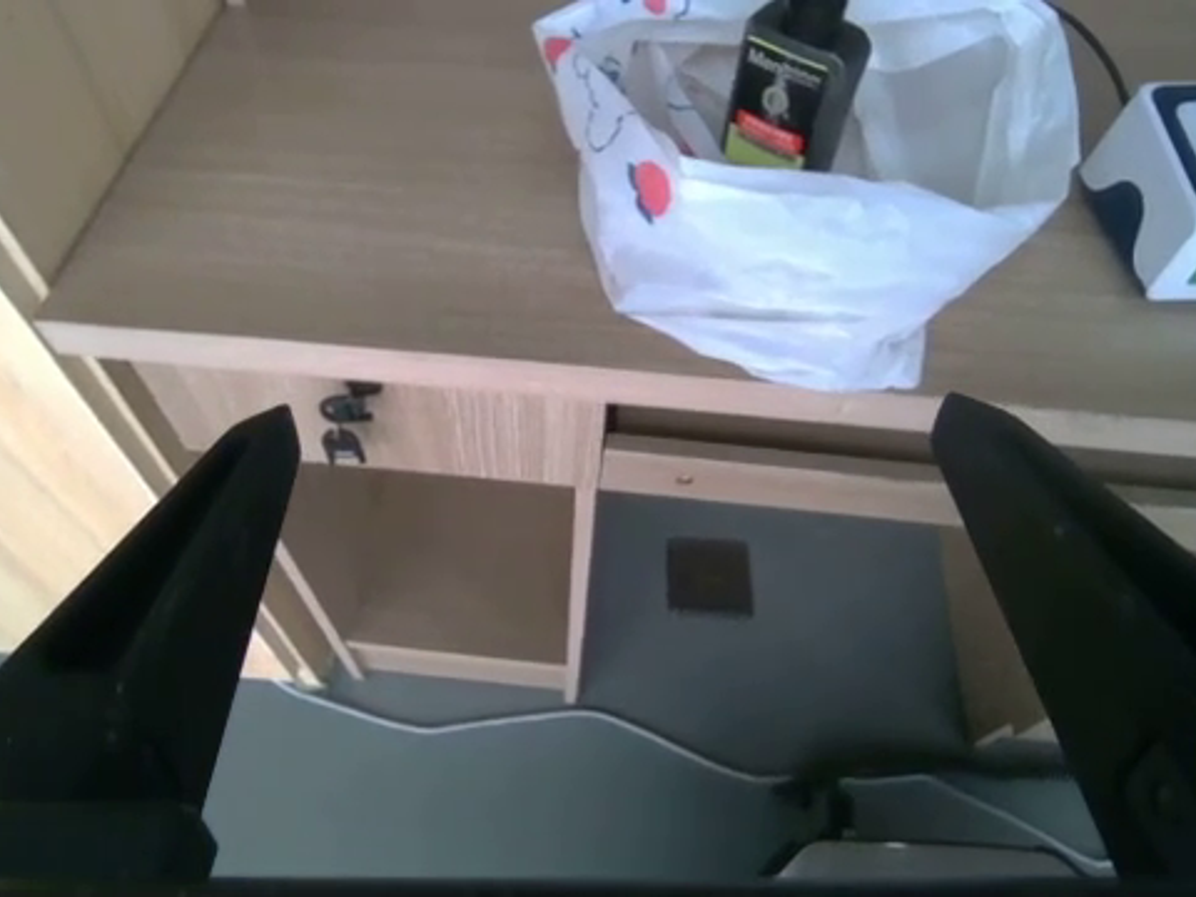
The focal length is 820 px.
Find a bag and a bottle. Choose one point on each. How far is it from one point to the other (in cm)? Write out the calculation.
Bag: at (813, 203), depth ≈ 36.3 cm
Bottle: at (801, 90), depth ≈ 43.7 cm
Offset across the image ≈ 8.7 cm
Depth offset = 43.7 − 36.3 = 7.4 cm
Distance = √(offset across the image² + depth offset²) = √(8.7² + 7.4²) = 11.4 cm
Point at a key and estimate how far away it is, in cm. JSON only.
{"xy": [342, 439], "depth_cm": 49.7}
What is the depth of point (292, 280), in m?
0.46
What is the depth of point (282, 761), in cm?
100.7
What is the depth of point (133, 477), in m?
0.59
